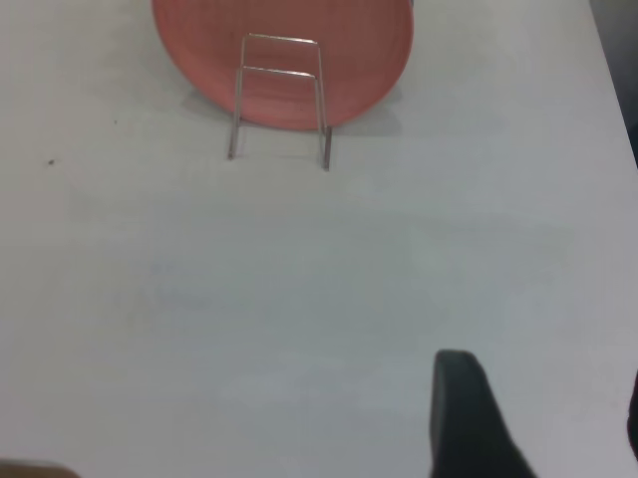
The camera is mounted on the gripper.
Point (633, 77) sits 79 centimeters from the camera.
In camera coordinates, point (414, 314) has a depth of 46 centimeters.
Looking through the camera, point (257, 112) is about 54 centimeters away.
